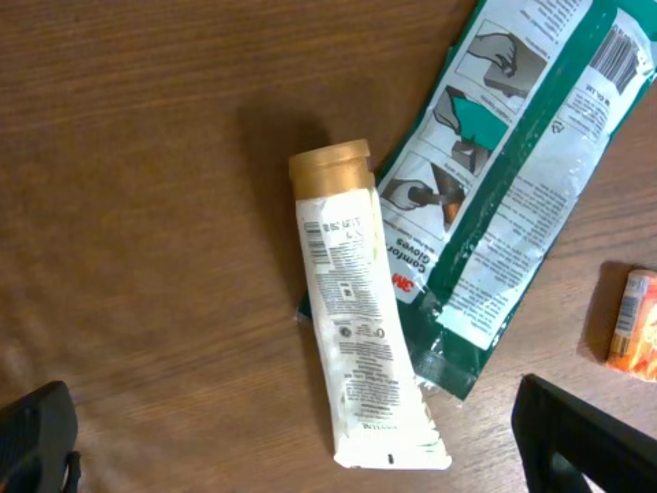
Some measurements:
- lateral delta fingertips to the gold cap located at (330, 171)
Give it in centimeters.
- Right 1.8 cm.
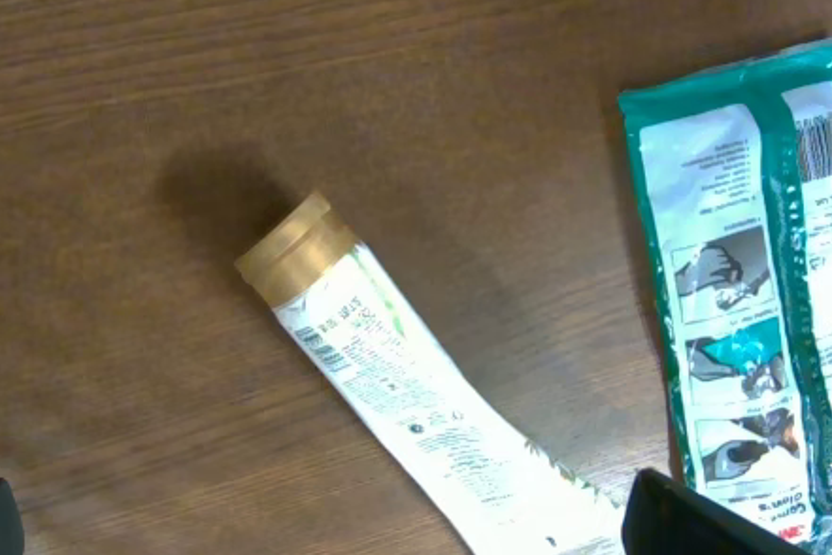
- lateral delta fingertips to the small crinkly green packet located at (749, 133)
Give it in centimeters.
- Right 21.0 cm.
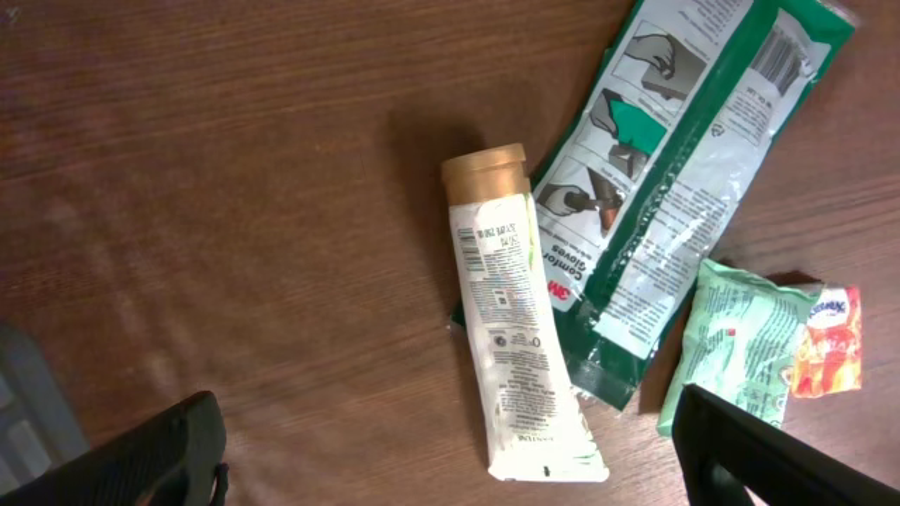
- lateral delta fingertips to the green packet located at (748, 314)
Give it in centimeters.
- Right 18.9 cm.
